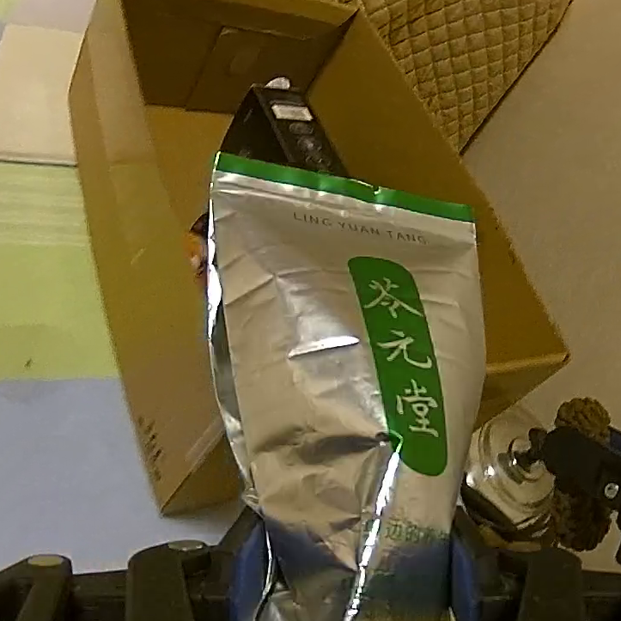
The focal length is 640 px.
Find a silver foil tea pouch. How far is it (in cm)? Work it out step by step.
Location: (343, 289)
Edge pixels: (225, 423), (473, 423)
Apparent span = 473 - 225 = 248 px
Real span: about 5.5 cm
Depth = focal length * real span / apparent span = 640 * 5.5 / 248 = 14.2 cm
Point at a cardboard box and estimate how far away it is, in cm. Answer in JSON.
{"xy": [172, 53], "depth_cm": 43.7}
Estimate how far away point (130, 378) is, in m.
0.339
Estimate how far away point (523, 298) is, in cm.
38.1
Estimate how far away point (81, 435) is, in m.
0.325
